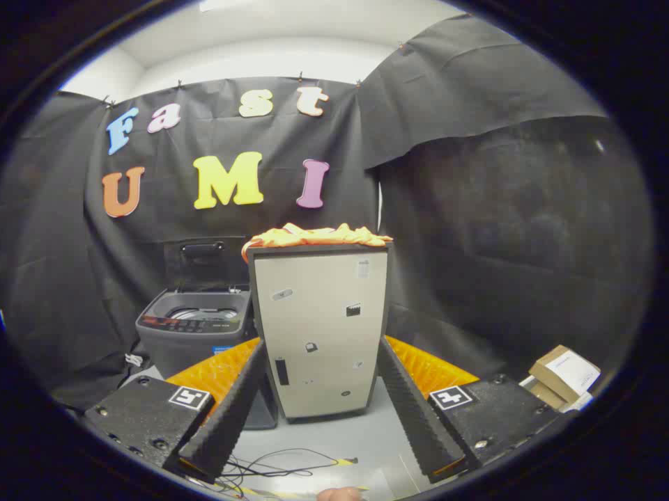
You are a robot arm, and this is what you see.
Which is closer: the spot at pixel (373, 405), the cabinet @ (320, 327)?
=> cabinet @ (320, 327)
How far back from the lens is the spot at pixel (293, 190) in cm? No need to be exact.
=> 109
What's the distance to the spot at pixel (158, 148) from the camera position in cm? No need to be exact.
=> 81
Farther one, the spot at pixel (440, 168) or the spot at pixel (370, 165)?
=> spot at pixel (370, 165)
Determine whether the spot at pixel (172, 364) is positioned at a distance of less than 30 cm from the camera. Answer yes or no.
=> No.
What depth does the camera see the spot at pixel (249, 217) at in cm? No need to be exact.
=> 105
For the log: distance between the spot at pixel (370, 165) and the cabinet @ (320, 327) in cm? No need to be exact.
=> 93
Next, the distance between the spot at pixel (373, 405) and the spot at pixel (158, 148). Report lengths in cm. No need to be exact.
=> 188
